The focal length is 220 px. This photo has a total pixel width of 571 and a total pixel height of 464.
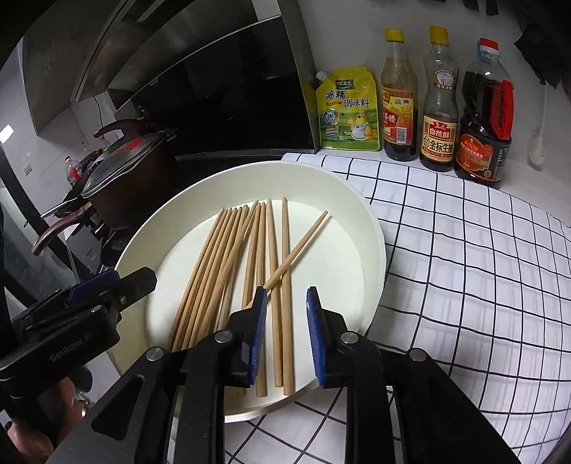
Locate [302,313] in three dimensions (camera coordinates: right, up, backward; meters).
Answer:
(0.015, -0.073, -0.189)

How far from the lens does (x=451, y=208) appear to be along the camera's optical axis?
25.4cm

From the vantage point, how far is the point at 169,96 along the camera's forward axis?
49.2 centimetres

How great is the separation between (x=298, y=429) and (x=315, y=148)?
46.1 centimetres

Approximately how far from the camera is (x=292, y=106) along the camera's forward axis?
386mm

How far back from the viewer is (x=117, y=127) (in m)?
0.283

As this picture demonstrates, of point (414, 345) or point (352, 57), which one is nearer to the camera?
point (414, 345)

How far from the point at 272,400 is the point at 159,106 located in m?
0.762

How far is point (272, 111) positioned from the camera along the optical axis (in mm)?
414

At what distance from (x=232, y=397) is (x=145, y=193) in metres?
0.305

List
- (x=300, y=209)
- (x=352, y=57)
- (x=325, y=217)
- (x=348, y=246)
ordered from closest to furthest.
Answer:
(x=348, y=246) < (x=325, y=217) < (x=300, y=209) < (x=352, y=57)

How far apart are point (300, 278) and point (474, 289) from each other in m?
0.197

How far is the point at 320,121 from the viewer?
0.428 m

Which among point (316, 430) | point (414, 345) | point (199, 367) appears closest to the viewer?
point (199, 367)

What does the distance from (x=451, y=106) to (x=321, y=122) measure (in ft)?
0.871

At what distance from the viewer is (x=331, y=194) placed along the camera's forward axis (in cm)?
24.3

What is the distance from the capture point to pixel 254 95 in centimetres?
40.2

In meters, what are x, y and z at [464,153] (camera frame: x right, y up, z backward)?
(0.294, 0.135, -0.264)

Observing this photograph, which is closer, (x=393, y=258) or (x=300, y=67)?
(x=393, y=258)

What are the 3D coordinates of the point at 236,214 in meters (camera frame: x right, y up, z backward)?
(-0.069, 0.025, -0.310)

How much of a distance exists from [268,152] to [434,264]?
1.369 ft

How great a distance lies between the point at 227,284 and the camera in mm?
229

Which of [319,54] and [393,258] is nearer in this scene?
[393,258]
